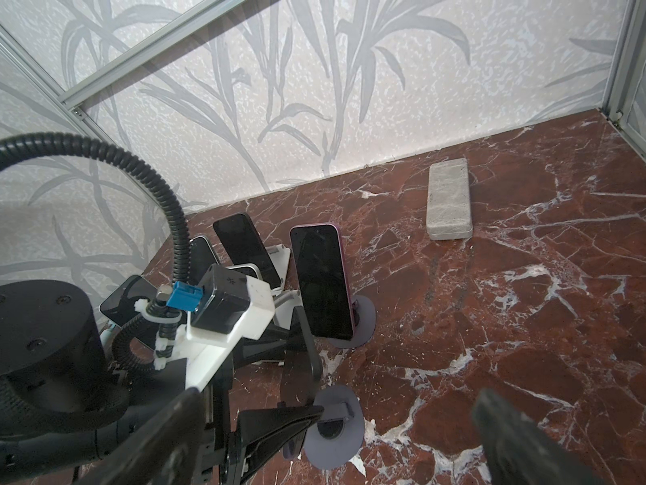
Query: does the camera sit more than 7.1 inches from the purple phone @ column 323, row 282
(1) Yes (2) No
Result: 1
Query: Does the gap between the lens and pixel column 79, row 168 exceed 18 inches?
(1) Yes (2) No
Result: 1
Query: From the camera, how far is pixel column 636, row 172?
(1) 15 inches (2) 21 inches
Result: 1
